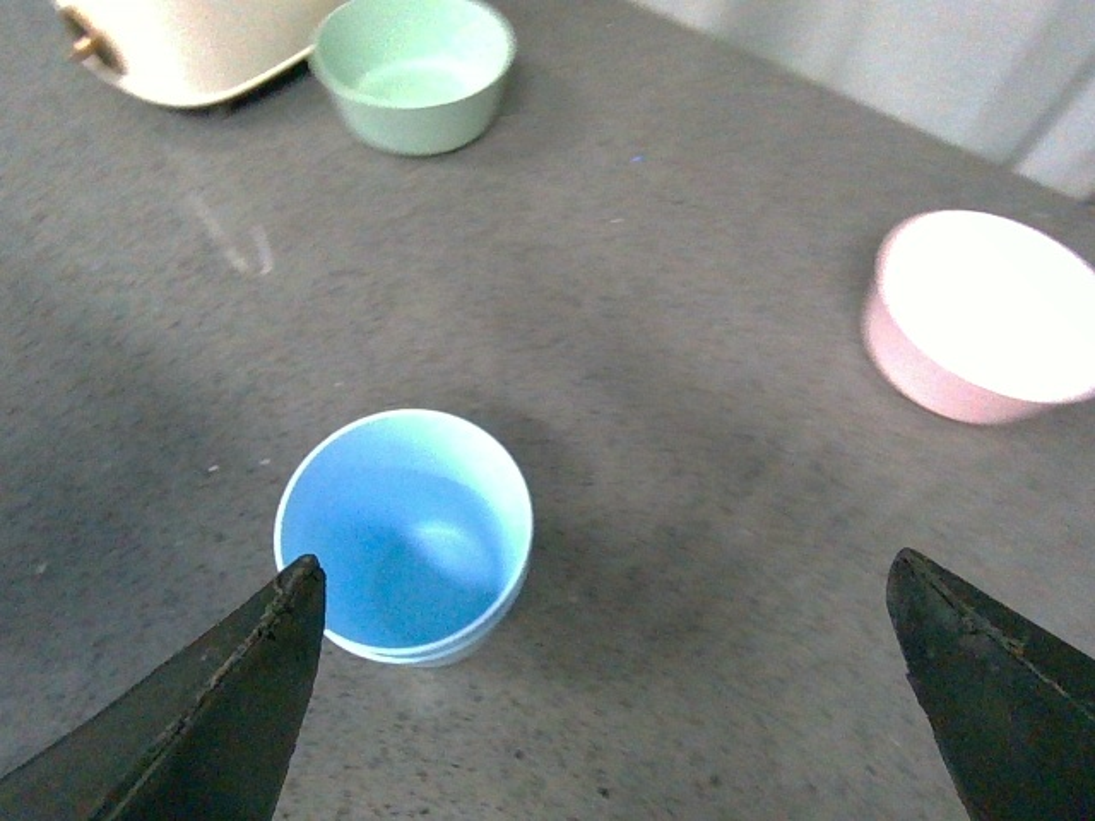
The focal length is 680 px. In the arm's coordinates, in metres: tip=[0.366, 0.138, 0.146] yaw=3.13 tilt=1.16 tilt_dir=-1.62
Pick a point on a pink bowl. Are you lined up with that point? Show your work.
Pink bowl: pixel (979, 315)
Where the gripper would land if it went straight down: (515, 779)
Offset right in the image ≈ 0.253 m
Offset up in the image ≈ 0.237 m
Image right, in the arm's axes = (cos(yaw), sin(yaw)) = (cos(3.13), sin(3.13)) = (-1.000, 0.012)
Image up, in the arm's axes = (-sin(yaw), cos(yaw)) = (-0.012, -1.000)
Move = offset right × image right + offset up × image up = 0.253 × (-1.000, 0.012) + 0.237 × (-0.012, -1.000) = (-0.256, -0.234) m
New position = tip + move = (0.366, 0.138) + (-0.256, -0.234) = (0.110, -0.096) m
Length of the move = √((-0.256)² + (-0.234)²) = 0.347 m
Lined up (within 0.02 m)? 0.347 ≥ 0.02, so no
